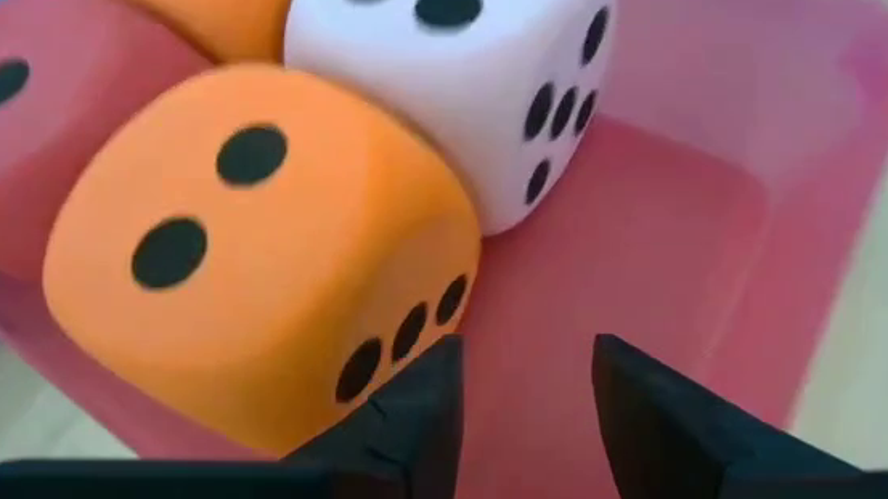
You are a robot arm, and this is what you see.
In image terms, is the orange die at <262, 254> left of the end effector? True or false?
True.
